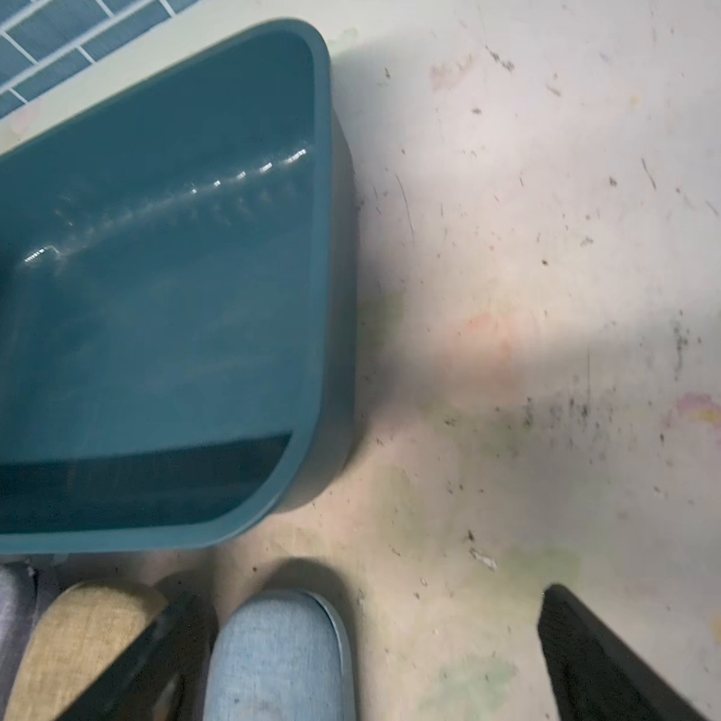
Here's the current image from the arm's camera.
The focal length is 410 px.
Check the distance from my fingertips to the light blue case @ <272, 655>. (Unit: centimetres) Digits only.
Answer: 9.7
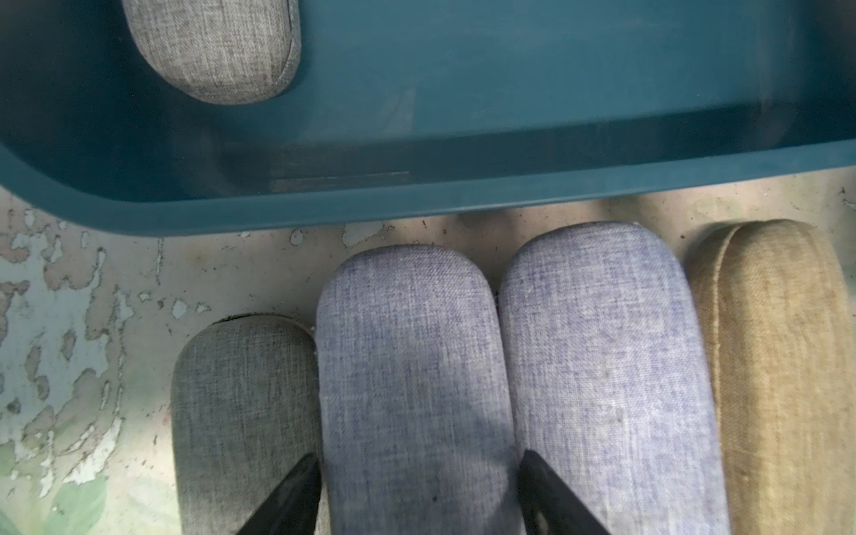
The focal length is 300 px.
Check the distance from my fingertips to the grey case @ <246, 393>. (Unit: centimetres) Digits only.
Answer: 7.0
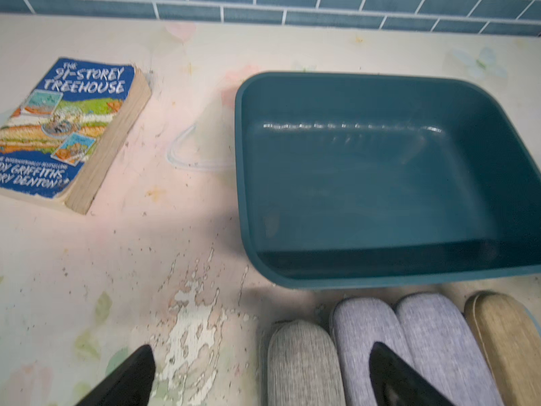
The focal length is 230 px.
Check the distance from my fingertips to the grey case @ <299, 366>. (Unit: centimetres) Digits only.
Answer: 10.2
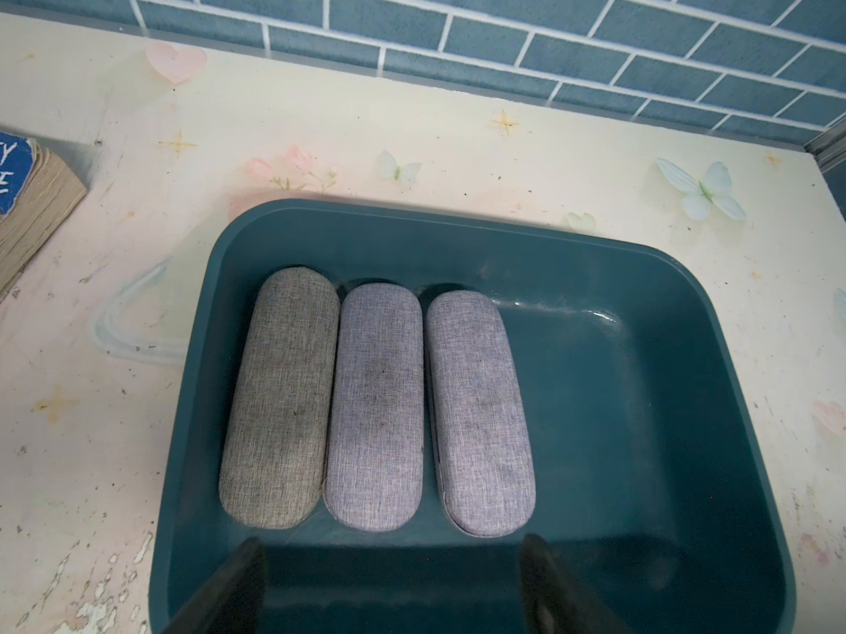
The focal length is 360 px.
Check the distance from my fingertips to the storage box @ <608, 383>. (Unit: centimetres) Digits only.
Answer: 27.7
